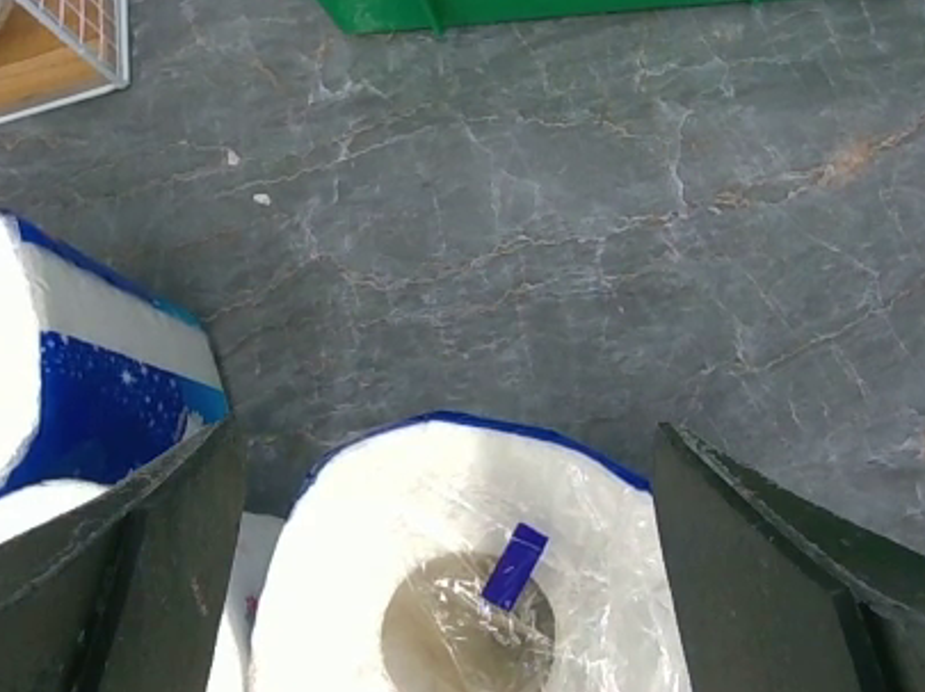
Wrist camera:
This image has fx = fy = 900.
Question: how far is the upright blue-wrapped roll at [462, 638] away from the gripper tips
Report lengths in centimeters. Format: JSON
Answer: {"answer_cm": 7.3}

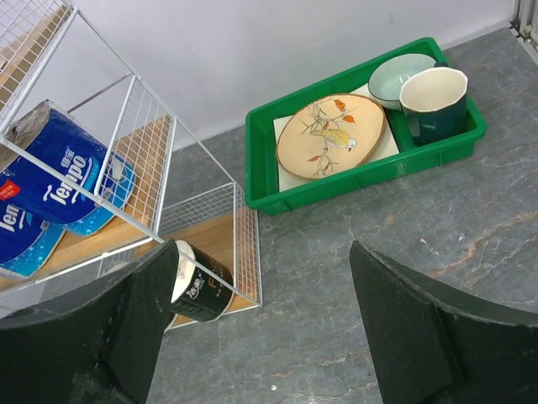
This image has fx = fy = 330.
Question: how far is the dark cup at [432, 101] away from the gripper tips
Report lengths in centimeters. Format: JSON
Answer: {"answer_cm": 41.2}

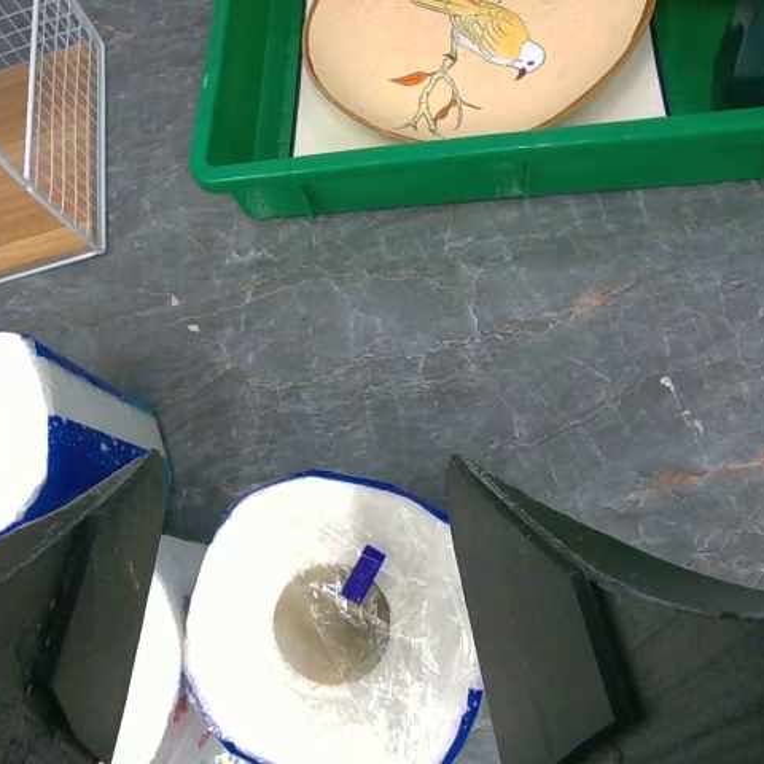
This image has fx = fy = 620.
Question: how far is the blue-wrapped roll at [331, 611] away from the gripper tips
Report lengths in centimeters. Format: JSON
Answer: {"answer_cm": 8.3}

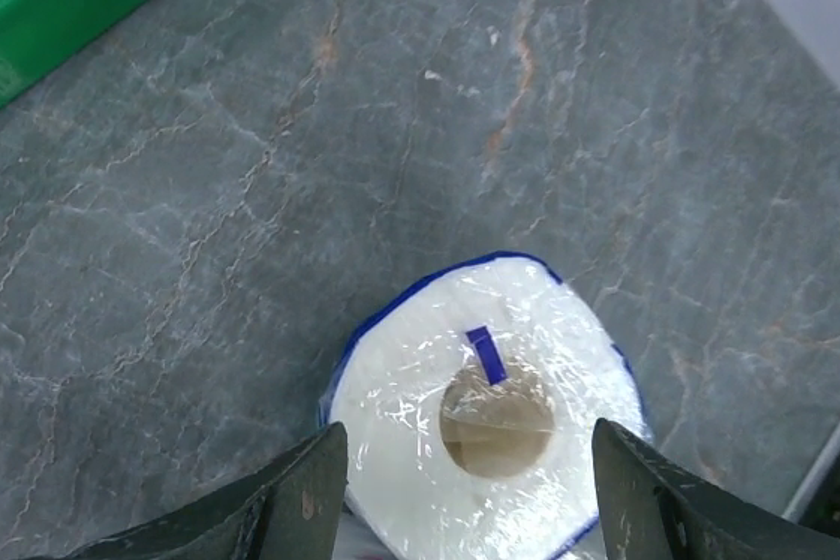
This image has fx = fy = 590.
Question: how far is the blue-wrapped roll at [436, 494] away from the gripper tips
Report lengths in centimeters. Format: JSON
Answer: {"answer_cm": 4.1}

